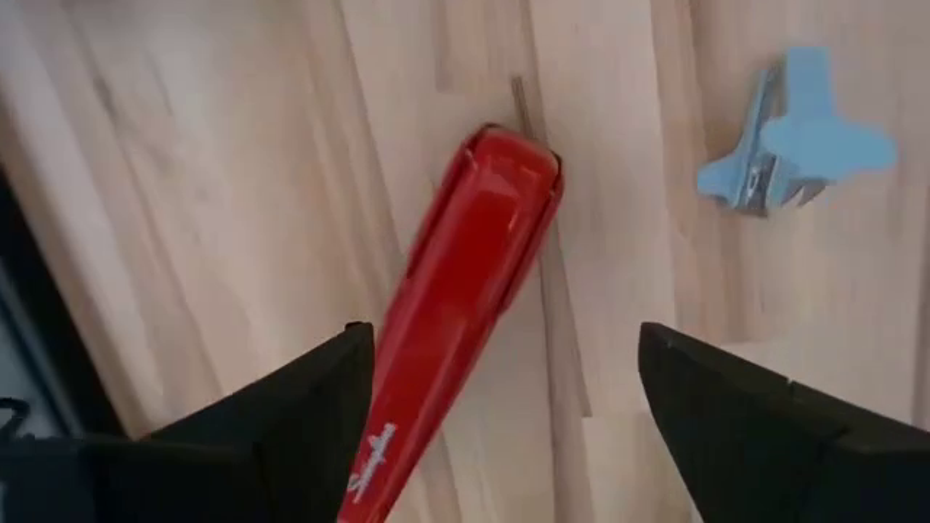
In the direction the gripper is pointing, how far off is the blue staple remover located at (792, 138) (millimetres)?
85 millimetres

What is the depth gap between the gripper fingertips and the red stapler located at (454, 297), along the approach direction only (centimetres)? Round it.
5 centimetres

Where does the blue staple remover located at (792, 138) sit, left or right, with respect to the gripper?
right

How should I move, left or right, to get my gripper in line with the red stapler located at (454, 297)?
left

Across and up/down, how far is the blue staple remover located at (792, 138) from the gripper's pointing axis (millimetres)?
right by 111 millimetres and up by 41 millimetres

